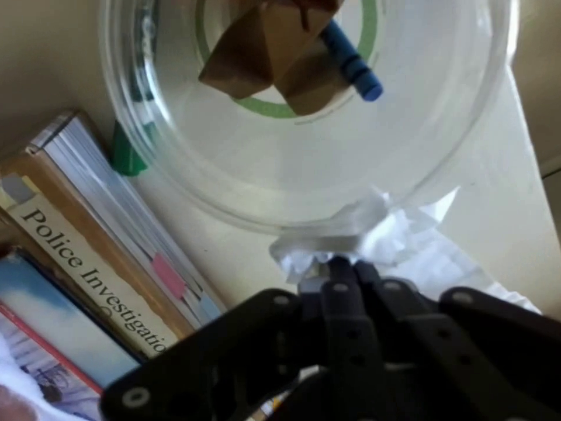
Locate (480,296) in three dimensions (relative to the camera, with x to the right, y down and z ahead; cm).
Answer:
(5.6, 2.4, 12.2)

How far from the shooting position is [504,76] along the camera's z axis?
21.7 centimetres

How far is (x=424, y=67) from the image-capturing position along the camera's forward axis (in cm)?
21.1

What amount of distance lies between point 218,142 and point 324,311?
133 mm

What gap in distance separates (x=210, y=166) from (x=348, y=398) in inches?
6.71

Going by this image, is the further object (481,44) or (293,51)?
(481,44)

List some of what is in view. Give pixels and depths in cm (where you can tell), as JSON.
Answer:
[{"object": "crumpled white tissue", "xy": [434, 256]}, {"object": "blue crayon", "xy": [352, 61], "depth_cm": 15.8}, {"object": "clear plastic container", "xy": [253, 181]}]

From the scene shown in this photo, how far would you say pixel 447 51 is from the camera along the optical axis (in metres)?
0.21

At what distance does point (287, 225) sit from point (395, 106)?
0.291ft

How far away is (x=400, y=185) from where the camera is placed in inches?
9.62

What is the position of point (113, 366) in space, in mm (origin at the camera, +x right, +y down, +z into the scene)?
(-88, 82, 223)

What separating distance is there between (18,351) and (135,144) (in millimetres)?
118

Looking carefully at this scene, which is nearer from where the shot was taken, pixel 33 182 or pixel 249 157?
pixel 33 182

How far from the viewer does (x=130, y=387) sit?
87 mm

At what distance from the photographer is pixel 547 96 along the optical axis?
45.9 centimetres

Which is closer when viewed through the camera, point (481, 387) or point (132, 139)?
point (481, 387)

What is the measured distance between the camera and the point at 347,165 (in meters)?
0.23

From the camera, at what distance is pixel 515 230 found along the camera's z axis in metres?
0.27
